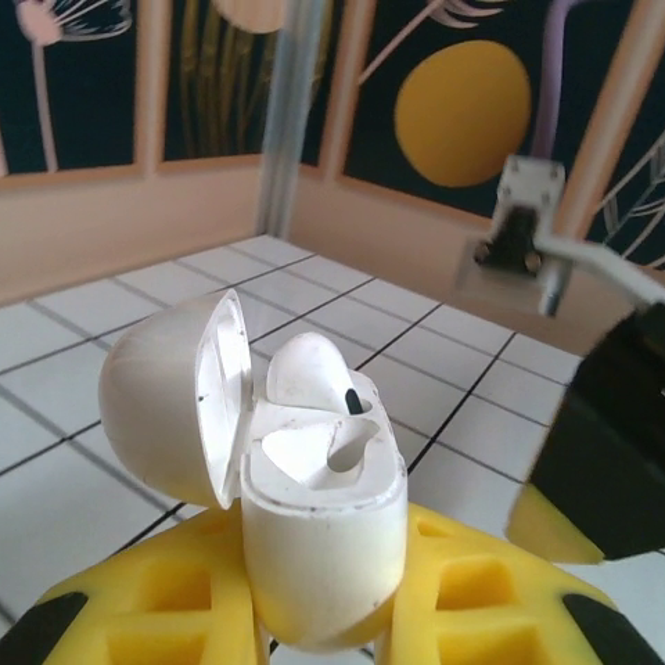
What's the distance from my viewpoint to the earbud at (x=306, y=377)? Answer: About 8.1 centimetres
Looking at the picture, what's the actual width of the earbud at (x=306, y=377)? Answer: About 1.2 centimetres
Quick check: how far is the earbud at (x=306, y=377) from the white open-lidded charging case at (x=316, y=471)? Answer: About 1.7 centimetres
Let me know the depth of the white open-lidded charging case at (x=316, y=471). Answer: About 6.9 centimetres
